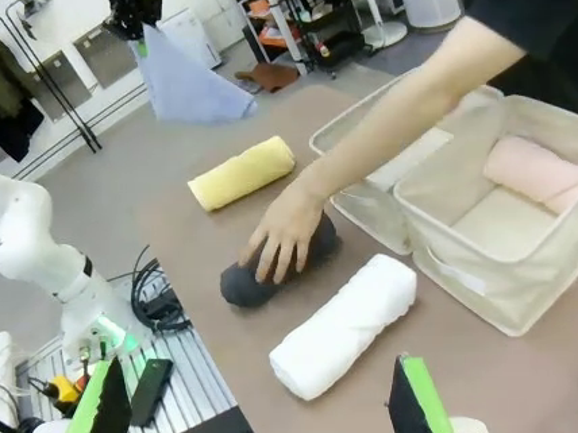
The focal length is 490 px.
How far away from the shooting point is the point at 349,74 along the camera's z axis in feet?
10.20

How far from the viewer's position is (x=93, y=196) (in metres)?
3.26

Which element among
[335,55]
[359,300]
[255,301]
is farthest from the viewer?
[335,55]

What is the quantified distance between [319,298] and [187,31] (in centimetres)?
372.4

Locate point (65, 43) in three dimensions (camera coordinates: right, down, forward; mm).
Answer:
(-1831, -1459, 3616)

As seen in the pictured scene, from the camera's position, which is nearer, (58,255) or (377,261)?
(377,261)

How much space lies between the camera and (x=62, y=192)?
356.2 cm

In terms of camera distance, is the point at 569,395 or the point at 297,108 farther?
the point at 297,108

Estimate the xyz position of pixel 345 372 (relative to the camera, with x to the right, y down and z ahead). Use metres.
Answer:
(0.077, 0.208, 0.631)

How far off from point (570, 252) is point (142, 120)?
12.569 ft

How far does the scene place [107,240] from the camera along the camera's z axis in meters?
2.74

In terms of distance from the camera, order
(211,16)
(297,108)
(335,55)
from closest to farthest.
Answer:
(297,108)
(335,55)
(211,16)

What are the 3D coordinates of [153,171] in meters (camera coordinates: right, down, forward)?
(-0.895, -0.300, 3.158)

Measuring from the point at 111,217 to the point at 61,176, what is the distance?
4.079 ft

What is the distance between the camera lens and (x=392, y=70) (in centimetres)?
294.5

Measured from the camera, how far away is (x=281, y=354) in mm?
603

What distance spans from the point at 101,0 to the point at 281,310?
3.80 metres

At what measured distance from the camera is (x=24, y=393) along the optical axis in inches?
39.02

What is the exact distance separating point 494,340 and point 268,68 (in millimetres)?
3299

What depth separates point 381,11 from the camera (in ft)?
11.27

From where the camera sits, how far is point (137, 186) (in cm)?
307.8

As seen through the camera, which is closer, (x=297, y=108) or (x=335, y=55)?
(x=297, y=108)

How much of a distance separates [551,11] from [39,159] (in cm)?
416.0
